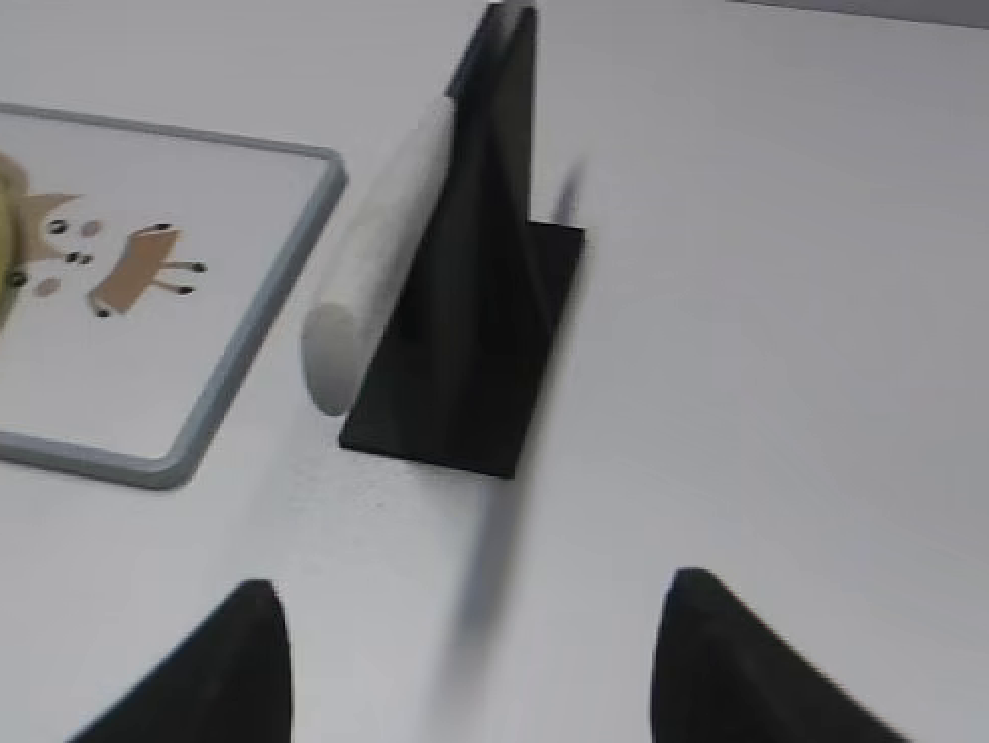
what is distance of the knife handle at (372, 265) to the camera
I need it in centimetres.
27.5 cm.
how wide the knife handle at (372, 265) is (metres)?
0.022 m.
